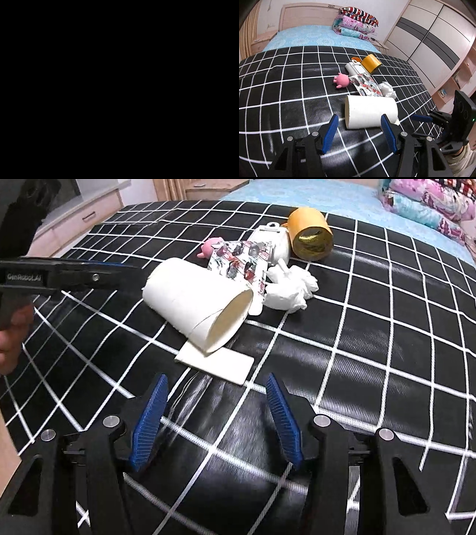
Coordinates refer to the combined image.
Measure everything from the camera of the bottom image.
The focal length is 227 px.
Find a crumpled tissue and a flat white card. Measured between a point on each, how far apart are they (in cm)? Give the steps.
Crumpled tissue: at (290, 290), depth ≈ 16.6 cm
Flat white card: at (218, 360), depth ≈ 16.7 cm
Difference across the image ≈ 7.6 cm
Depth difference = 16.7 - 16.6 = 0.1 cm
Distance = √(difference across the image² + depth difference²) = √(7.6² + 0.1²) = 7.6 cm
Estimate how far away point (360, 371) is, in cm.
14.2
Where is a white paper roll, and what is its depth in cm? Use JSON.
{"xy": [192, 301], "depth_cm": 17.0}
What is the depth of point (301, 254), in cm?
22.9
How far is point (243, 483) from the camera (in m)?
0.112
